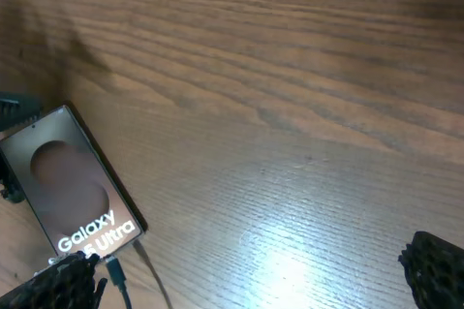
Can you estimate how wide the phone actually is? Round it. 9cm.
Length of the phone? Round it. 16cm.
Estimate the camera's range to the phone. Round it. 31cm.
